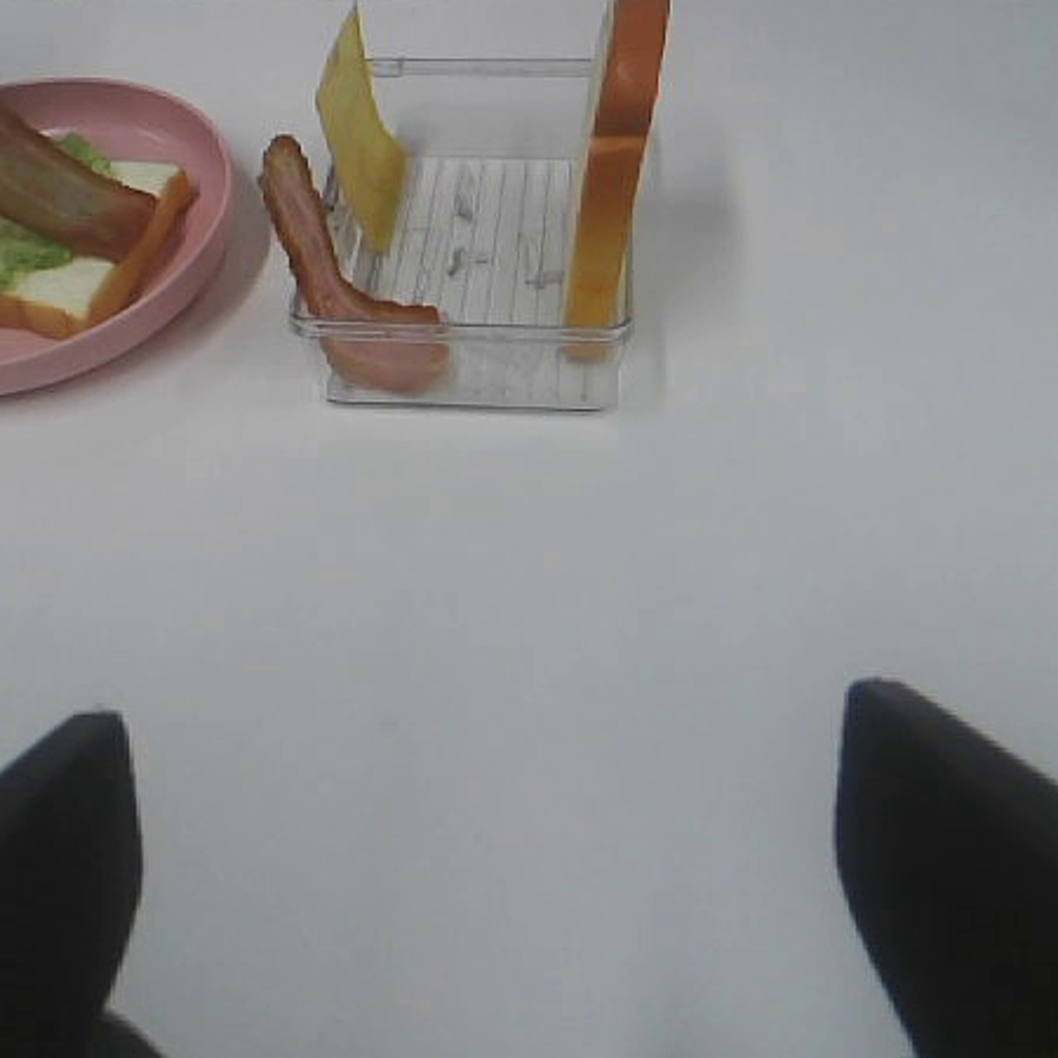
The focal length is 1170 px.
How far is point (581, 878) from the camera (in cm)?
35.2
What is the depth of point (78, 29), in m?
0.686
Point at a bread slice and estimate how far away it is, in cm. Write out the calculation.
Location: (633, 34)
Opposite edges: (587, 142), (643, 151)
Size in the image = sqrt((643 - 587)^2 + (151 - 142)^2) = 57 px
Physical size: about 2.0 cm
Depth = focal length * physical size / size in the image = 1170 * 2.0 / 57 = 41.1 cm
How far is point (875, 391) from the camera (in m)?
0.476
